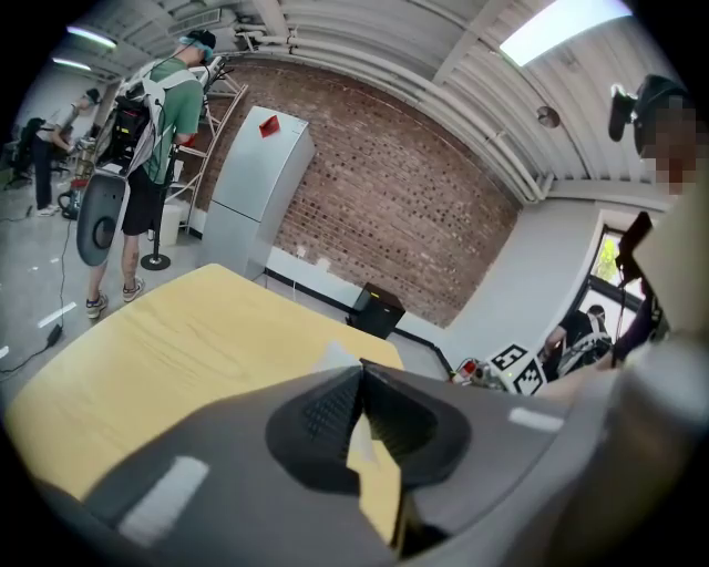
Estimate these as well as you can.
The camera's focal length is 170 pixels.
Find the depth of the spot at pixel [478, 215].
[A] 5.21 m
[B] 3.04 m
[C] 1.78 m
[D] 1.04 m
C
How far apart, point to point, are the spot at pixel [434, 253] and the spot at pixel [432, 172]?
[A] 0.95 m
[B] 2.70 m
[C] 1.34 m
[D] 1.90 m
A
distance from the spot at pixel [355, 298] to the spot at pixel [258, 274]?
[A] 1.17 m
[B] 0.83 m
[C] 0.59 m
A
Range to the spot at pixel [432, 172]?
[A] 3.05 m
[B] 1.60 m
B
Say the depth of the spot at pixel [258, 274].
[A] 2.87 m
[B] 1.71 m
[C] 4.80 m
B
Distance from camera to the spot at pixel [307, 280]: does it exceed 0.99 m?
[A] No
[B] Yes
B
